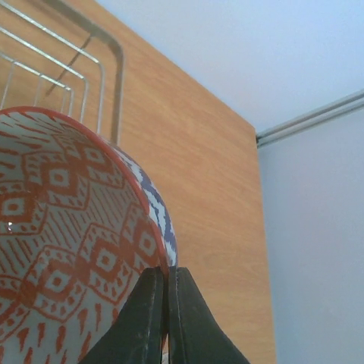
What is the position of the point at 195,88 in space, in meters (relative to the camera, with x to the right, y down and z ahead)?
(0.028, -0.193, 0.617)

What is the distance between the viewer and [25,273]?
0.493 ft

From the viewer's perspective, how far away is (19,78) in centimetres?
33.6

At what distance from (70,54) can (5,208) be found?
0.326 meters

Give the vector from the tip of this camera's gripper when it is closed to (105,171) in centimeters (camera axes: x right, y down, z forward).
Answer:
(-2.9, -3.8, 3.8)

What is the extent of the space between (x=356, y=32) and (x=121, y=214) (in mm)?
569

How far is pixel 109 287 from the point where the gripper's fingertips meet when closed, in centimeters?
6.5

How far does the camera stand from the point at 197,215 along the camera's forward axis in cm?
50.6

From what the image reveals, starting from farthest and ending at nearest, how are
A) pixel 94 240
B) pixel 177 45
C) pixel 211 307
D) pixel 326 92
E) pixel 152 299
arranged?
pixel 326 92 > pixel 177 45 > pixel 211 307 > pixel 94 240 > pixel 152 299

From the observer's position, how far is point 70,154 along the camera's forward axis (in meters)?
0.137

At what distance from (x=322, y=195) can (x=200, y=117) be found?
1.027 feet

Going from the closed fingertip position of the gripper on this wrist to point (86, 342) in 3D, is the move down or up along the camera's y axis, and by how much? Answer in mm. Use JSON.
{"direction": "down", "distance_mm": 43}

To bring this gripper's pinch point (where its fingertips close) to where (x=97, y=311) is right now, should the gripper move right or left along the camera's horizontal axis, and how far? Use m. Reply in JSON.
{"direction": "left", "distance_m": 0.037}

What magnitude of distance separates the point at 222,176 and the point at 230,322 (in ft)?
0.863

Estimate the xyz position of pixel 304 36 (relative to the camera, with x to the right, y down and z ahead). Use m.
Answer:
(0.214, -0.255, 0.530)

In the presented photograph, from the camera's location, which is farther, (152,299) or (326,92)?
(326,92)

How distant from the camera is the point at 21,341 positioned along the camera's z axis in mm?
136

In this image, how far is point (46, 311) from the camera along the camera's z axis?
146 millimetres

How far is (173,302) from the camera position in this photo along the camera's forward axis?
73 mm

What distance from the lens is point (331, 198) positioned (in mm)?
640

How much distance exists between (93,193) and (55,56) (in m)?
0.316

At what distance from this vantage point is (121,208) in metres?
0.140

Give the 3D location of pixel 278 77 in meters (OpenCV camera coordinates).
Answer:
(0.196, -0.214, 0.616)

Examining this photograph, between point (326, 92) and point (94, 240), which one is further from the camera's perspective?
point (326, 92)

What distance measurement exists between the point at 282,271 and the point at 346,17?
0.489 m

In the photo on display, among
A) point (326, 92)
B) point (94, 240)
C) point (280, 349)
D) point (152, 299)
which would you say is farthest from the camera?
point (326, 92)
